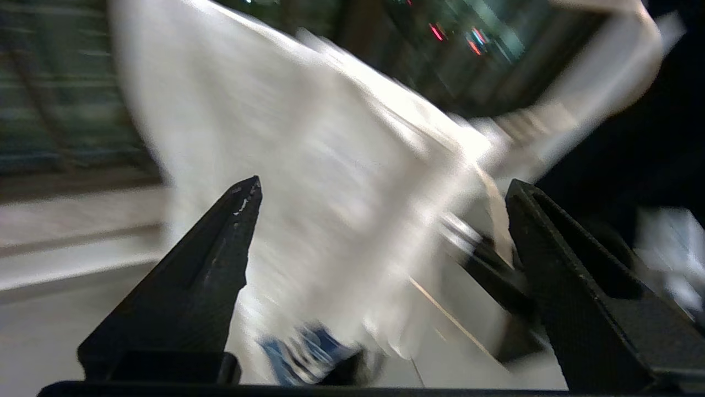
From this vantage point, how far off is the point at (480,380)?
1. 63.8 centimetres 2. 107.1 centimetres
2
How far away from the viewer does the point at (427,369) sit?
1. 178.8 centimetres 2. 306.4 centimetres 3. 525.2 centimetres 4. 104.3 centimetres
4
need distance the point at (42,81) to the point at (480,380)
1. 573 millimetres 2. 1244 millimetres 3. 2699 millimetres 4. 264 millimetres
2
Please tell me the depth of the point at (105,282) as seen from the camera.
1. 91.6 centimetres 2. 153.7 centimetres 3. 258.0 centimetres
1
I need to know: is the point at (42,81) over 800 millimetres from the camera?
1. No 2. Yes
1
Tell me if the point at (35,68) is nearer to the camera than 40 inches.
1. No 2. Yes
2
